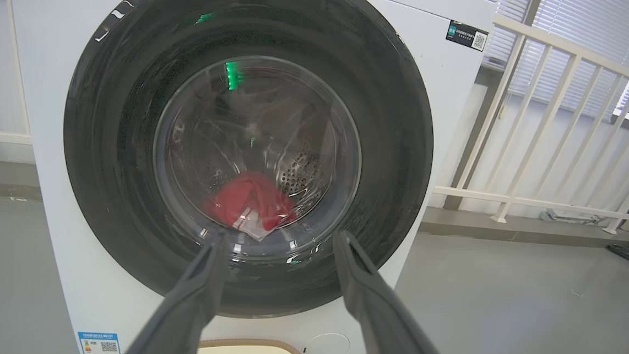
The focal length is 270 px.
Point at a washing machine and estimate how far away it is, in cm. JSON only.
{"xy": [198, 94], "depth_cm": 34.9}
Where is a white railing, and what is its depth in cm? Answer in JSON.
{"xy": [579, 204], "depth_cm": 138.6}
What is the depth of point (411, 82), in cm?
32.0
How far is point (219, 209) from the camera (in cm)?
47.5
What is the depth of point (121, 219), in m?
0.35
